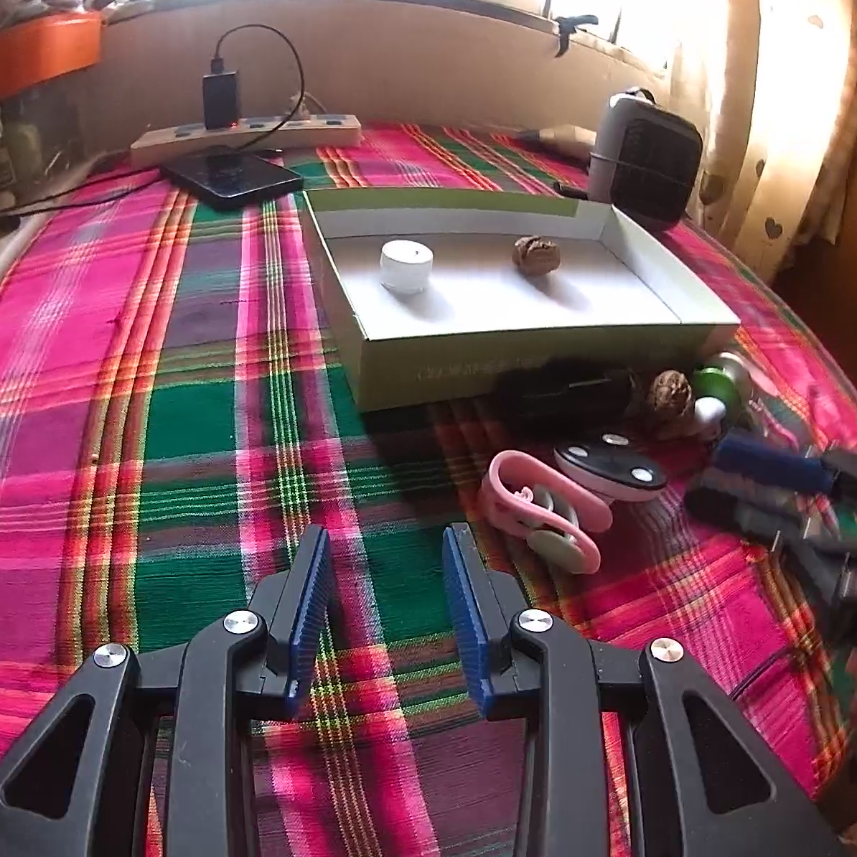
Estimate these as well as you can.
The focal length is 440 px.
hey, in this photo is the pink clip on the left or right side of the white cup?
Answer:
right
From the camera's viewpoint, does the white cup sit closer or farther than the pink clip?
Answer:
farther
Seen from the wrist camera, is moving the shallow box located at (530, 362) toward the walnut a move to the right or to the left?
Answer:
right
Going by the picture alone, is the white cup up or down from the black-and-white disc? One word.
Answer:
up
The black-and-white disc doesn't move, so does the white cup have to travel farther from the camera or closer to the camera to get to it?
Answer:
closer
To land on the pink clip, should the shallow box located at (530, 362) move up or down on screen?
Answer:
down
